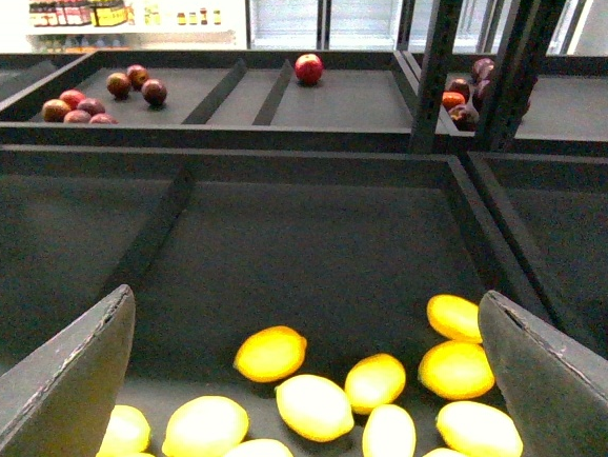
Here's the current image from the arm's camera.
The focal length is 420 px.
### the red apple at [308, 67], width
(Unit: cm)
To fit around the red apple at [308, 67], the fingers should spread 10.1 centimeters.

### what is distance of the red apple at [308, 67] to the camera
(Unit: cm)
The z-distance from the camera to the red apple at [308, 67] is 146.7 centimeters.

